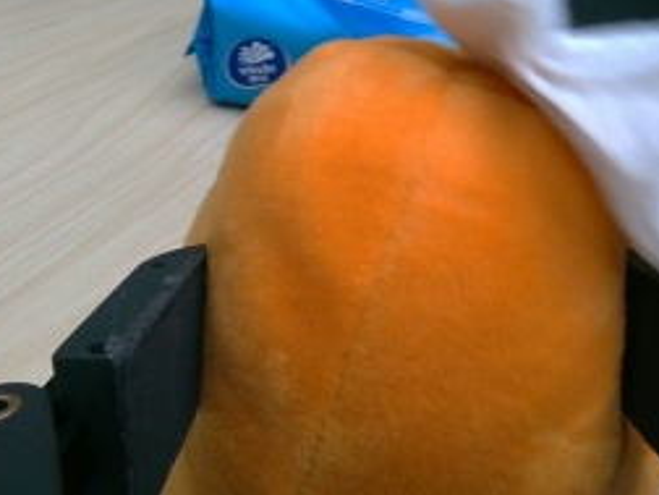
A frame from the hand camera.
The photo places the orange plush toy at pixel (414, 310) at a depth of 76mm.
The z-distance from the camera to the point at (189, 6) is 451mm.
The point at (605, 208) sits 78mm from the camera.
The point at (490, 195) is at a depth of 76mm.
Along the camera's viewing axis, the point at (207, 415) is 91mm out.
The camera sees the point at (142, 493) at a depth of 73mm.
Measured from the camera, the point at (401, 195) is 78mm away.
